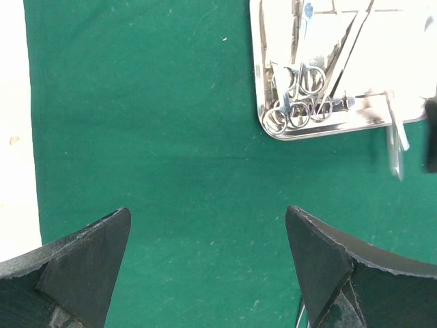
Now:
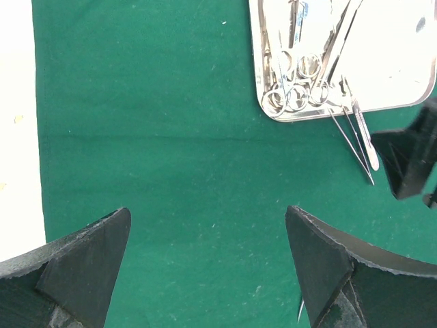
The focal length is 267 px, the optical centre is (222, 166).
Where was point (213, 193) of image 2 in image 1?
[212, 212]
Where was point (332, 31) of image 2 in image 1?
[336, 46]
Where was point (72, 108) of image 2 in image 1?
[69, 129]
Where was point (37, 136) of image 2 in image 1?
[33, 158]
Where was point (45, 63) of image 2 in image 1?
[40, 85]
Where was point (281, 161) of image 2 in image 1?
[281, 179]
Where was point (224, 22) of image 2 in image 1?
[224, 39]
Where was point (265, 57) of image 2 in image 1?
[267, 73]
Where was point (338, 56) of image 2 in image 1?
[342, 70]
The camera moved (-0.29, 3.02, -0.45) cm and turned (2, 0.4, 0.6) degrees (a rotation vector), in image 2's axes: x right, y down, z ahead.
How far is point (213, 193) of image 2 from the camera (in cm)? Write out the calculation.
Match in image 1: (212, 212)
Lens distortion: small
Corrected for the turn = (212, 212) rotated by (-2, -0.4, -0.6) degrees = (211, 222)
Shift in y = 222 - 193 = 29 px
Pixels from centre = 222 - 166 = 56 px
Depth = (focal length * move down - pixels from centre * move ahead) / shift = (267 * 3.02 - 56 * (-0.45)) / 29 = (806.34 - (-25.2)) / 29 = 831.54 / 29 = 28.7 cm
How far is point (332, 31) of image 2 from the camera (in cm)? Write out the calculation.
Match in image 1: (336, 46)
Lens distortion: small
Corrected for the turn = (336, 46) rotated by (-2, -0.4, -0.6) degrees = (331, 56)
Shift in y = 56 - 31 = 25 px
Pixels from centre = 56 - 166 = -110 px
Depth = (focal length * move down - pixels from centre * move ahead) / shift = (267 * 3.02 - (-110) * (-0.45)) / 25 = (806.34 - 49.5) / 25 = 756.84 / 25 = 30.3 cm
